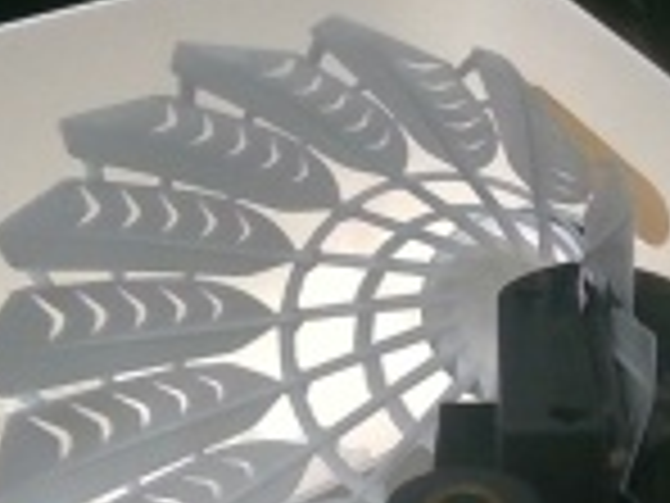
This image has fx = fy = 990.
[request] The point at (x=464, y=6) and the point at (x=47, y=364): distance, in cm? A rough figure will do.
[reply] roughly 26 cm
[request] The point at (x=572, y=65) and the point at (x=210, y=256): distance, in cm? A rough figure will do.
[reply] roughly 21 cm
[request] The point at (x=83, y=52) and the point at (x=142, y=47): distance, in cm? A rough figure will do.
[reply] roughly 2 cm
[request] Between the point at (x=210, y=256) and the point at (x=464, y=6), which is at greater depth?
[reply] the point at (x=464, y=6)
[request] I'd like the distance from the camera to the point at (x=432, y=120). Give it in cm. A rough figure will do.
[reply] roughly 16 cm
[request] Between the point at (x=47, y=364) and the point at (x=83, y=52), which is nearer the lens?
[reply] the point at (x=47, y=364)
